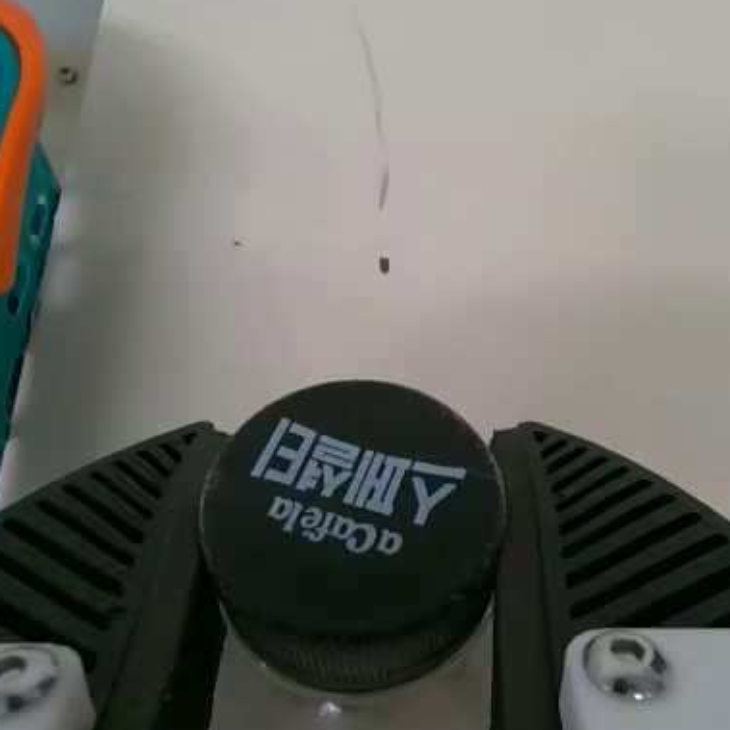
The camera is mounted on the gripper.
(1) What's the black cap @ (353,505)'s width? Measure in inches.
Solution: 1.5
